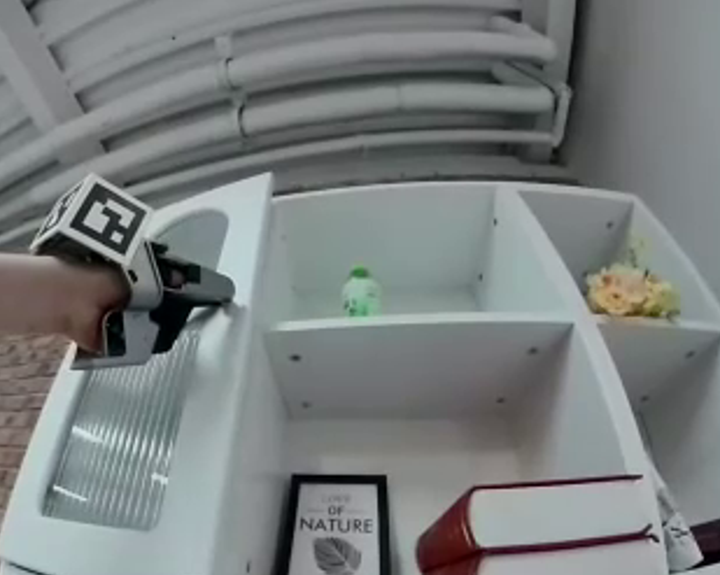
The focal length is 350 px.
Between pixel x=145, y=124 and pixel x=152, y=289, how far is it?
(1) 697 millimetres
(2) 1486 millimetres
2
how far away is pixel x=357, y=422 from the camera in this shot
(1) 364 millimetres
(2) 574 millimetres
2
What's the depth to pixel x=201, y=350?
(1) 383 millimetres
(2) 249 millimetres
1
